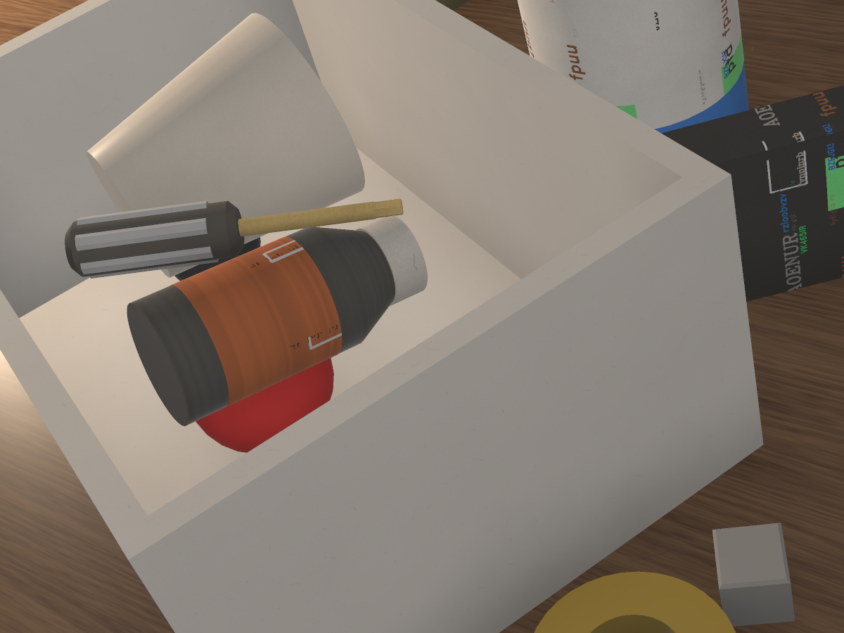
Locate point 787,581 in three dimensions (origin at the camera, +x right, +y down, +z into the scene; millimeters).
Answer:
(109, 79, 407)

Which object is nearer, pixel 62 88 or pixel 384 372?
pixel 384 372

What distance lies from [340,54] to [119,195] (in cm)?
13.7

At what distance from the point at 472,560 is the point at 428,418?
6.4 centimetres

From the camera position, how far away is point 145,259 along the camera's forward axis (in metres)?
0.48

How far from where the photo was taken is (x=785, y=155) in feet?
1.58

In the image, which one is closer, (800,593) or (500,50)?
(800,593)

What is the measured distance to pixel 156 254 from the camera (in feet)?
1.58

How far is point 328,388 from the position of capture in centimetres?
50.9

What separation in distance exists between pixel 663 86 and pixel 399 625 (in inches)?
9.68

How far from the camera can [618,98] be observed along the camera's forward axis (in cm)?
54.5

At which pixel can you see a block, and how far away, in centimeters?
(753,574), 41.1 centimeters

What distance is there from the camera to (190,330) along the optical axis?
1.441 ft

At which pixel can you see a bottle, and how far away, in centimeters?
(271, 313), 44.9 centimeters

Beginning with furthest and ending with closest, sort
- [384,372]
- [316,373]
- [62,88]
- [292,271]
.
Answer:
[62,88] → [316,373] → [292,271] → [384,372]

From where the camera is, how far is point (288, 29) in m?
0.63

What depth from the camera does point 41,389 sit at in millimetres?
402

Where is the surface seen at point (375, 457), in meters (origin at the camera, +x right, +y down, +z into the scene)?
(-0.013, 0.039, 0.374)
